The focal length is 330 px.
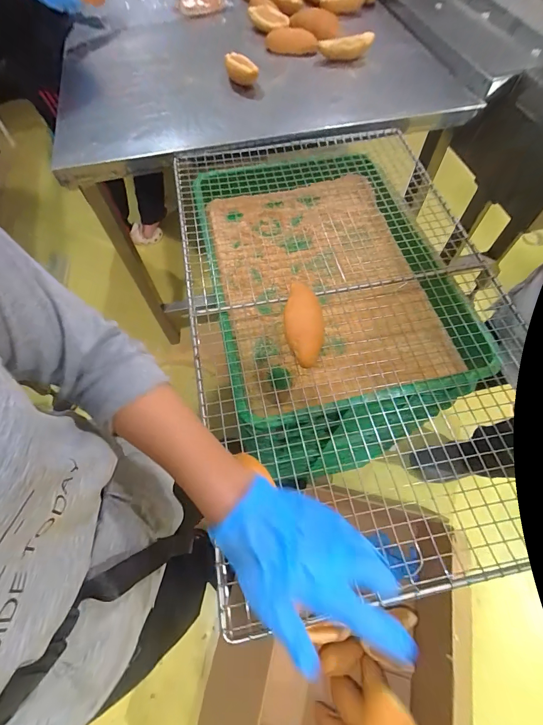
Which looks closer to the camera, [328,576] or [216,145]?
[328,576]

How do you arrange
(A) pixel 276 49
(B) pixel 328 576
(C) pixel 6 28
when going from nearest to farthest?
(B) pixel 328 576 → (A) pixel 276 49 → (C) pixel 6 28

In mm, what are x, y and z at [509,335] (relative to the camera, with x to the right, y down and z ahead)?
(371, -42, 513)

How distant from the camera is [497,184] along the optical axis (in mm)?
955

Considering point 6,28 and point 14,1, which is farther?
point 6,28

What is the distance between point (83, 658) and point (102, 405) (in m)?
0.20

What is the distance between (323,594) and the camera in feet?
0.77

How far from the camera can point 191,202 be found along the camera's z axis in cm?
69.9

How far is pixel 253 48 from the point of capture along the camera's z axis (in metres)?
0.94

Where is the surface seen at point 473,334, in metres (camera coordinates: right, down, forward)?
(0.320, -0.044, 0.521)

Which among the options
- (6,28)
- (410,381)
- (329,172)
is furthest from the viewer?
(6,28)

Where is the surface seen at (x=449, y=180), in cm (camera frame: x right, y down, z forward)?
(53.0, -54.2, 98.2)

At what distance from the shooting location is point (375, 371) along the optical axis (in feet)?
1.66

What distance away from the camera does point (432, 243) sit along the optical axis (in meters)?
0.61

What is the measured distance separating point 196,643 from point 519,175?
166.8 centimetres

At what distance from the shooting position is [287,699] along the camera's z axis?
95.5 cm

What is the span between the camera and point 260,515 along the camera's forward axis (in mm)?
246

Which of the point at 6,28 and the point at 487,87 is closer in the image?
the point at 487,87

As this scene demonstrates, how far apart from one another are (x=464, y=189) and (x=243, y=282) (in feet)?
2.63

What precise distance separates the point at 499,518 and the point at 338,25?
4.536 feet

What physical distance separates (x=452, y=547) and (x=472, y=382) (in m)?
0.23

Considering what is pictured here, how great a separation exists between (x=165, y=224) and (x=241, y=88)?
3.476ft

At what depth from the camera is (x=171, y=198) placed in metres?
1.65
